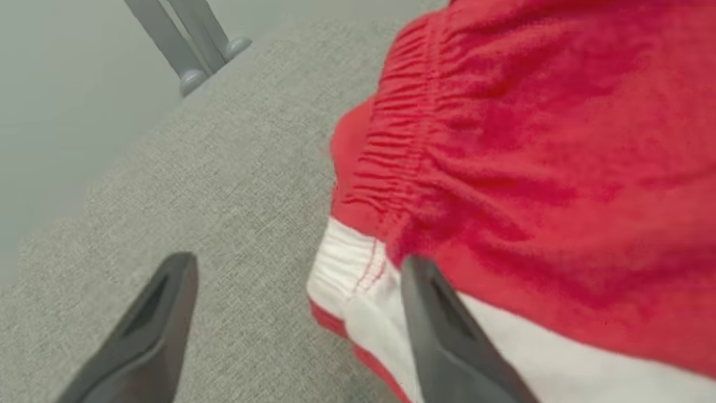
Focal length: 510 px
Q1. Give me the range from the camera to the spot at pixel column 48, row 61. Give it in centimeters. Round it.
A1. It's about 52 centimeters away.

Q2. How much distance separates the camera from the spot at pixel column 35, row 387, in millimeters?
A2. That's 196 millimeters.

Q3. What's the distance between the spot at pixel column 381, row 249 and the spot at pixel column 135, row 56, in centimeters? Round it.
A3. ~56 centimeters

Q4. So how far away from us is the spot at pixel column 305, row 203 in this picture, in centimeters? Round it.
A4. Roughly 21 centimeters.

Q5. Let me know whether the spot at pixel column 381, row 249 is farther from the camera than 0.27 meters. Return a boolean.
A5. false

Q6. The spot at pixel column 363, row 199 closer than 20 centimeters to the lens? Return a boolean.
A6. true

